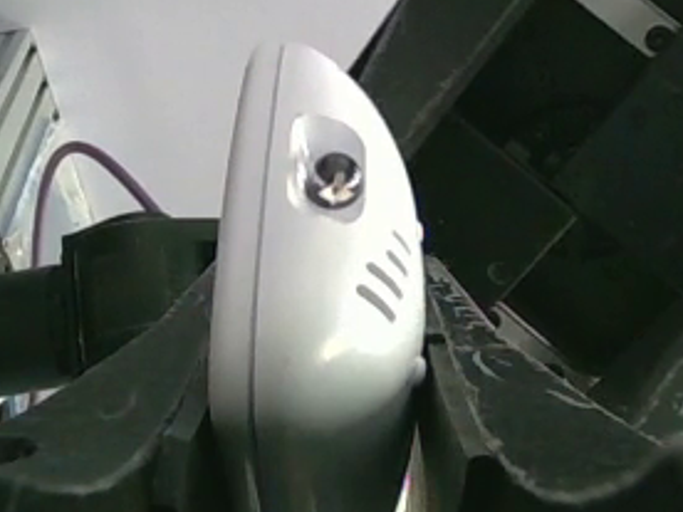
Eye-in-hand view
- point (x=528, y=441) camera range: 0.078 m
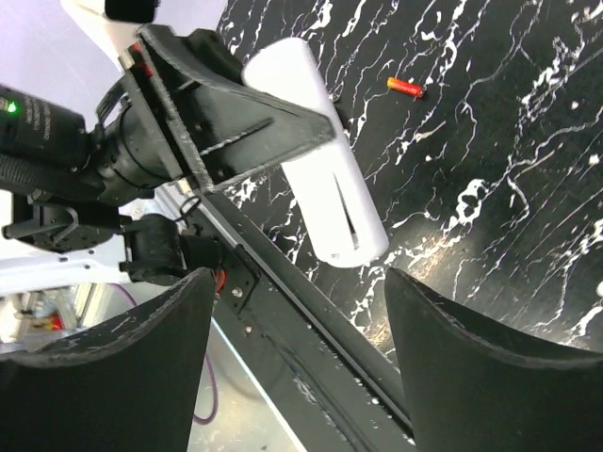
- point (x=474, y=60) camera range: 0.354 m
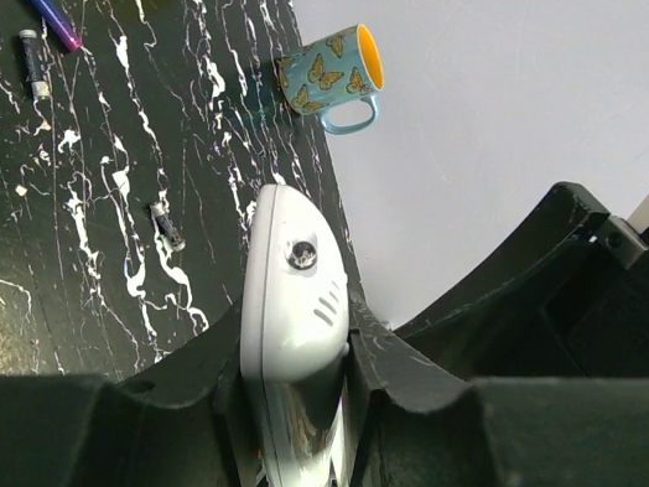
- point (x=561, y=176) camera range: 0.691 m
